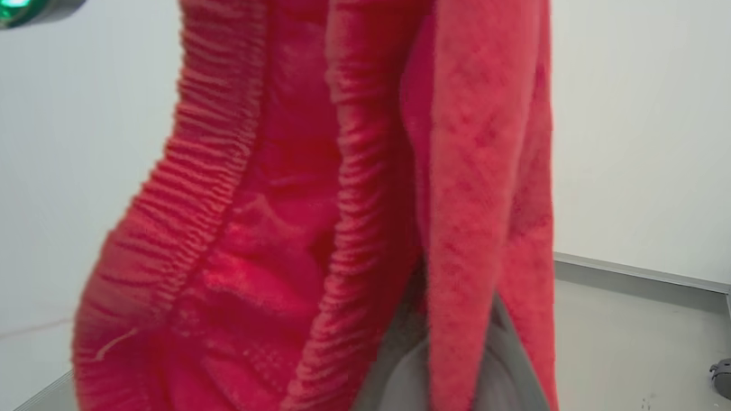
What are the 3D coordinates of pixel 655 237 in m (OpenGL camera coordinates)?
(0.503, -0.055, -0.701)

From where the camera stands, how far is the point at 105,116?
709 millimetres

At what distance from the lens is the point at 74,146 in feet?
2.242

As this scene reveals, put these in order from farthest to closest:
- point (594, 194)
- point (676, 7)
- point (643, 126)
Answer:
point (594, 194)
point (643, 126)
point (676, 7)

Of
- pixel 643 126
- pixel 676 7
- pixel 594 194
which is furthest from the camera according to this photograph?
pixel 594 194

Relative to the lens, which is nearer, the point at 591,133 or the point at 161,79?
the point at 591,133

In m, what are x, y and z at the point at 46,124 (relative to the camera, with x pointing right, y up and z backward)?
(-0.422, 0.107, -0.651)

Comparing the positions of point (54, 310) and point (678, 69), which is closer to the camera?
point (678, 69)

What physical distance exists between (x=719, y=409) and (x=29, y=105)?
1030 mm

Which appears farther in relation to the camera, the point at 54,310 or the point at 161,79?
the point at 161,79

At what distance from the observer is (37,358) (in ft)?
2.262

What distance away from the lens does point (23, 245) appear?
653mm

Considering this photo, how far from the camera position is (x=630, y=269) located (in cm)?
74.8

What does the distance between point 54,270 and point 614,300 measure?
0.921m

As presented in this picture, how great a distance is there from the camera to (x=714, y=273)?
0.669m

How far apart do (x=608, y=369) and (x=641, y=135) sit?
0.378m

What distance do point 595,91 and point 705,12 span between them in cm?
17.6

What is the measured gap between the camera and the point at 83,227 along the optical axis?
712mm

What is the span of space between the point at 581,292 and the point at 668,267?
166 mm

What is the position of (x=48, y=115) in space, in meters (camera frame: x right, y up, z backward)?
(-0.420, 0.119, -0.651)

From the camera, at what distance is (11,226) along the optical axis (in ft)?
2.092

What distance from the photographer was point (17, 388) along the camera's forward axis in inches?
26.57

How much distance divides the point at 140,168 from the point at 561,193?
0.707 metres
